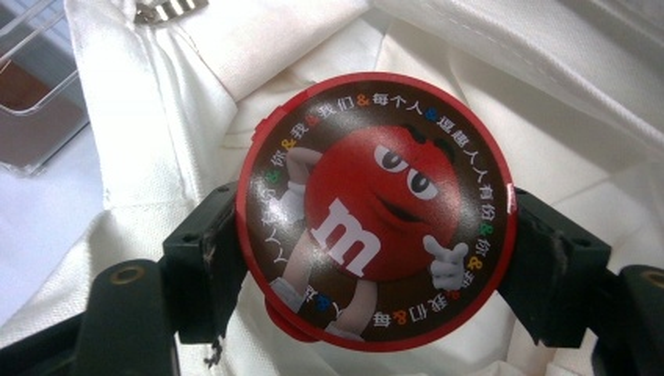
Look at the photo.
How far is the spot at (404, 163) from me, looking through this camera? Use centimetres. 8.2
Can you tell if the spot at (384, 357) is more than 7.7 cm away from the camera? True or false? true
what's the real distance the tote bag at (196, 71) to the spot at (525, 209)
Use centimetres. 15.5
Tell me the distance between the camera and the tote bag at (196, 71). Use centimetres. 16.7
